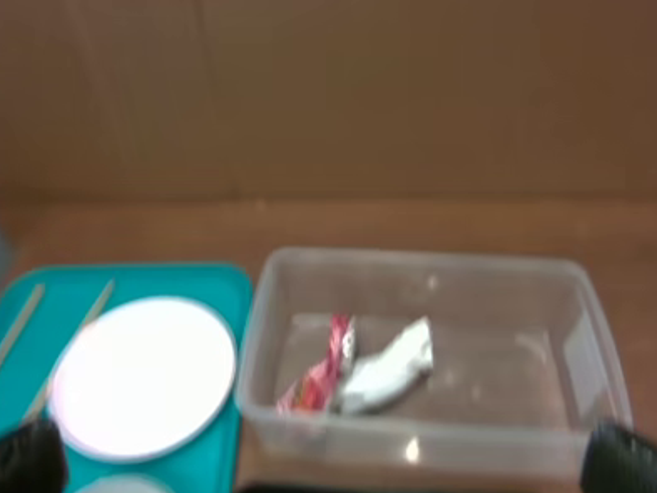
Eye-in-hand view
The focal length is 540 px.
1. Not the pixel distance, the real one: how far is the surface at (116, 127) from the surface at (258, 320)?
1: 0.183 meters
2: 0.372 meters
2
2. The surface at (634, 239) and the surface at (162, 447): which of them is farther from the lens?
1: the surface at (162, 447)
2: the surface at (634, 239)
2
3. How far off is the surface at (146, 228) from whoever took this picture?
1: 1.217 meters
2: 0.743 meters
2
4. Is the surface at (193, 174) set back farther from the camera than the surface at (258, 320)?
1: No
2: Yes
2
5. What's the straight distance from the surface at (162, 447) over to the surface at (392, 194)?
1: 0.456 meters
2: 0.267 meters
1
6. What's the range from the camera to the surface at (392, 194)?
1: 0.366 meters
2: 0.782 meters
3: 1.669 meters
2
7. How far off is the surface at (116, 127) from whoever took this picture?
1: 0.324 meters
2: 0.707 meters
2
